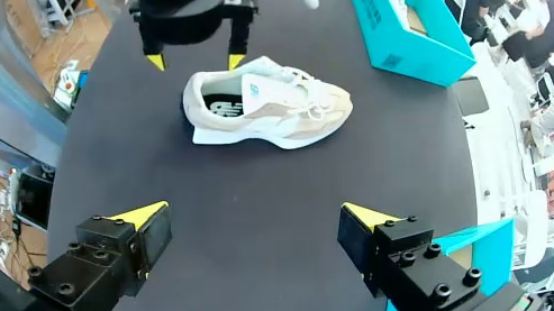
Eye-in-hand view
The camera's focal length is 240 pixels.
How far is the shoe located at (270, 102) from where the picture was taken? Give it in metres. Looks like 0.326 m.
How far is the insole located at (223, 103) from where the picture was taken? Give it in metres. Looks like 0.377 m.
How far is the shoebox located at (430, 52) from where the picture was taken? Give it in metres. Looks like 0.423 m.
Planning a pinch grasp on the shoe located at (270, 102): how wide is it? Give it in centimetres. It measures about 12.2 cm.
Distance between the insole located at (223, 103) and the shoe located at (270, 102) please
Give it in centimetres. Close to 8.9 cm.
